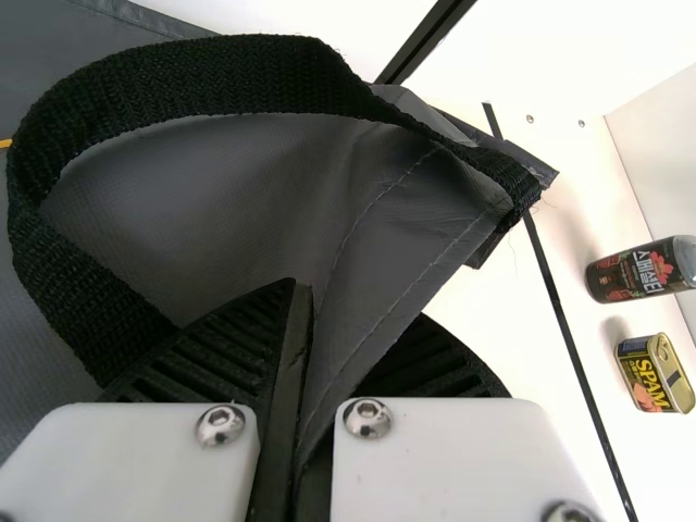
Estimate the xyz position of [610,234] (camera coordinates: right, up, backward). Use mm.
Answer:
(405, 30, -649)

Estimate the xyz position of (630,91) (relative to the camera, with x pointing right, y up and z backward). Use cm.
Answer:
(45.8, 26.3, -68.1)

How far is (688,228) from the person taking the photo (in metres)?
0.662

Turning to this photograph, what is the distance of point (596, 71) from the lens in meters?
0.586

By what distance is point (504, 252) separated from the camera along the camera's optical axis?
52.1cm

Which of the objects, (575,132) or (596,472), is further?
(575,132)

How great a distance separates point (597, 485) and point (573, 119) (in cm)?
54.2

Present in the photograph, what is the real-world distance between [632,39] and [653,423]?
0.503 m

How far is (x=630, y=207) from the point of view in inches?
27.60

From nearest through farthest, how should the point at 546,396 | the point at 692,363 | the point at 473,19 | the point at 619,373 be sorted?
the point at 473,19 < the point at 546,396 < the point at 619,373 < the point at 692,363

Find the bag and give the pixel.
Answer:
[239,196]

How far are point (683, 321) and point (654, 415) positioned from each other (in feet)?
0.656

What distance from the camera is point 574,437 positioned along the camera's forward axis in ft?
1.599

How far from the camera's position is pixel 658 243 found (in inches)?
20.26

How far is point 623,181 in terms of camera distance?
2.344 ft

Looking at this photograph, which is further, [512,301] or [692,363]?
[692,363]

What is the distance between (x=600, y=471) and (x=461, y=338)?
243 mm

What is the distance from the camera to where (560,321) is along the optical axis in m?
0.535
